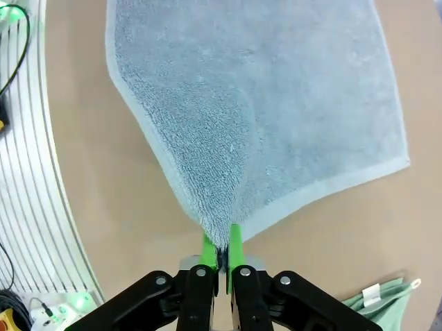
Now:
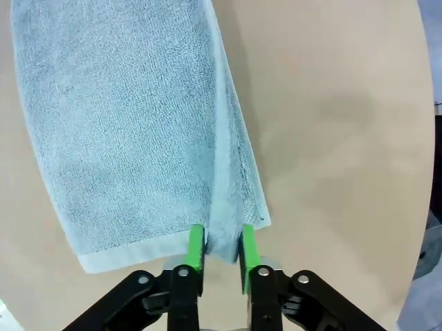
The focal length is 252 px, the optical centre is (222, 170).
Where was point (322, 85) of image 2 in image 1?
[425, 95]
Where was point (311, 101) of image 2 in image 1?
[422, 102]
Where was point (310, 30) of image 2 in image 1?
[420, 69]
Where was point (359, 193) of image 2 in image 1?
[439, 150]
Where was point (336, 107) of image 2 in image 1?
[429, 106]
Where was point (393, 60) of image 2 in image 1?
out of view
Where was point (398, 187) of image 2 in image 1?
out of view
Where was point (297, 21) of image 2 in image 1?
[415, 65]
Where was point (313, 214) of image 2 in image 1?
[425, 160]
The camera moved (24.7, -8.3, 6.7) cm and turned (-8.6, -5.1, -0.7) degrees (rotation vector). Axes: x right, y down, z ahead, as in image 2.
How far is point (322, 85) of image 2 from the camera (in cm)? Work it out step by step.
In image 1: (425, 95)
Lens distortion: too large to triangulate
Depth ≈ 15.2 cm
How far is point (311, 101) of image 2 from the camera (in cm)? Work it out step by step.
In image 1: (422, 102)
Lens distortion: too large to triangulate
Depth ≈ 15.5 cm
